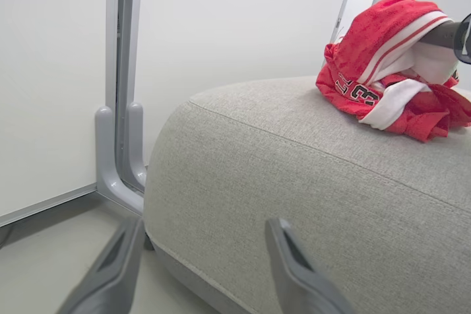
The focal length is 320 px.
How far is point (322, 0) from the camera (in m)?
1.13
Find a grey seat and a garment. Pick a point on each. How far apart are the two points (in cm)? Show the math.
Grey seat: at (466, 231), depth ≈ 25.4 cm
Garment: at (413, 94), depth ≈ 30.1 cm
Offset in the image plane ≈ 12.8 cm
Depth offset = 30.1 - 25.4 = 4.7 cm
Straight-line distance = √(offset in the image plane² + depth offset²) = √(12.8² + 4.7²) = 13.6 cm
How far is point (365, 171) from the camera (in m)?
0.30
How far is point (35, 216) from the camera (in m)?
0.68
